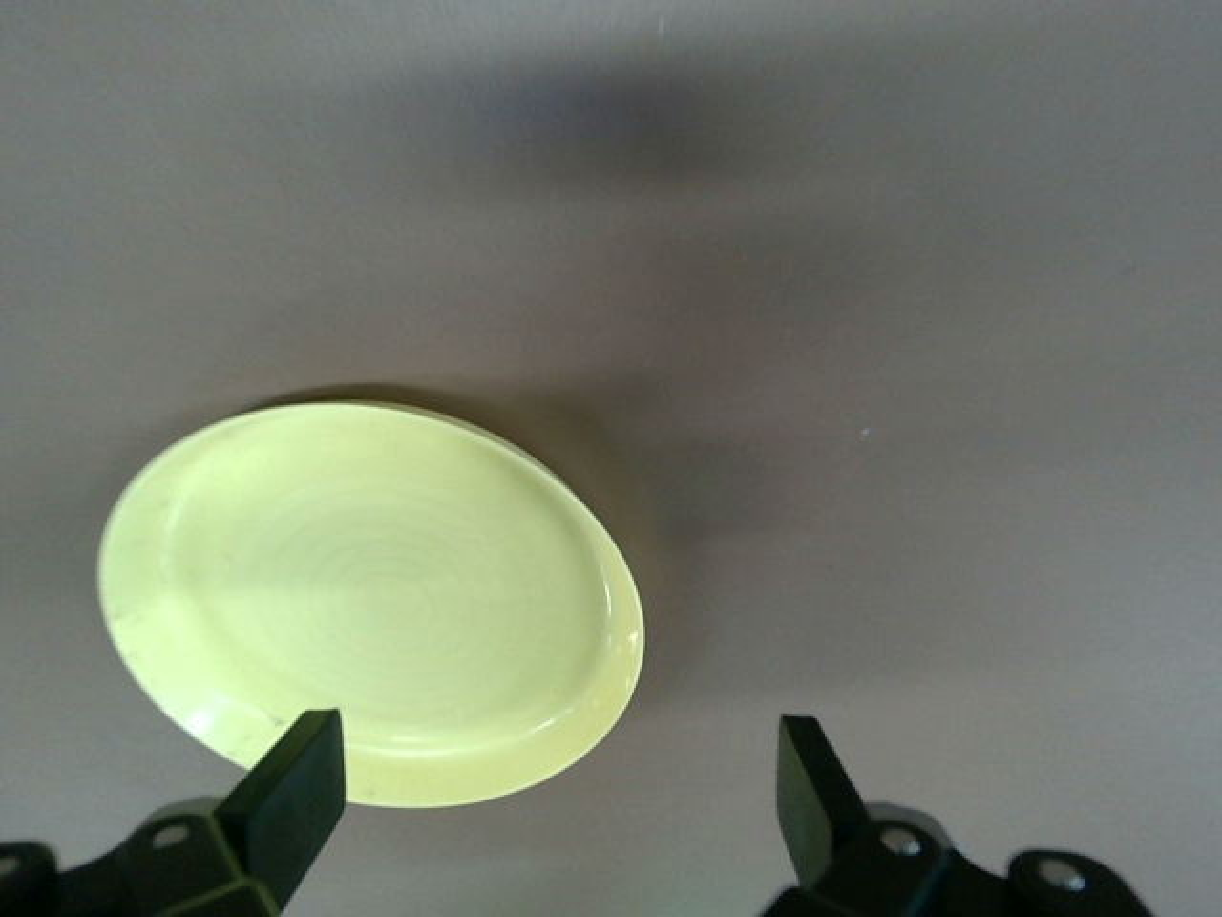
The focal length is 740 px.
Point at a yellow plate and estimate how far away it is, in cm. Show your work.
Position in the image: (375, 562)
Opposite edges: (111, 514), (633, 685)
Span in pixels = sqrt((633 - 111)^2 + (685 - 514)^2) = 549 px
Actual span: about 18.5 cm
Distance from the camera = focal length * actual span / span in pixels = 740 * 18.5 / 549 = 24.9 cm
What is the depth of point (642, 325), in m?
0.22
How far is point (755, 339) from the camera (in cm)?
22.1
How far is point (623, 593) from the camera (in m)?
0.26
